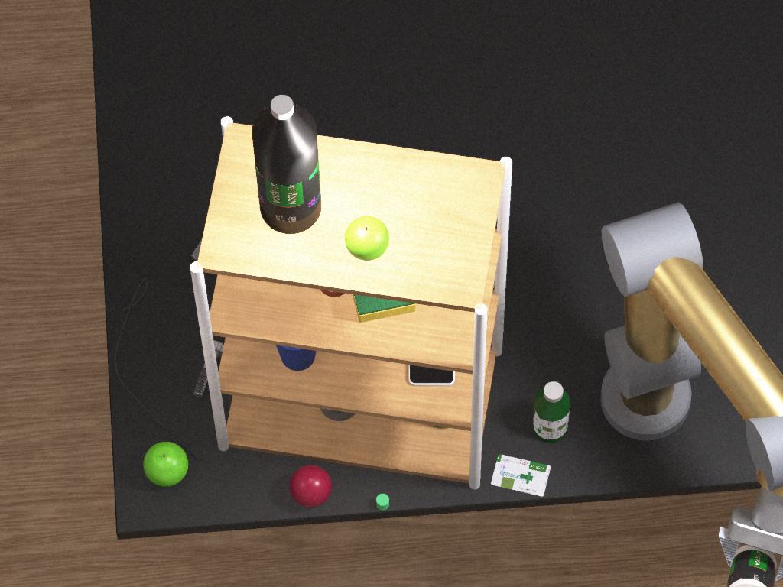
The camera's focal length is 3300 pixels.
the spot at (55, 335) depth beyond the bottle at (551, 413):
0.89 m
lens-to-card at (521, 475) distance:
5.24 m
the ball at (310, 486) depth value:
5.17 m
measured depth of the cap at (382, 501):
5.20 m
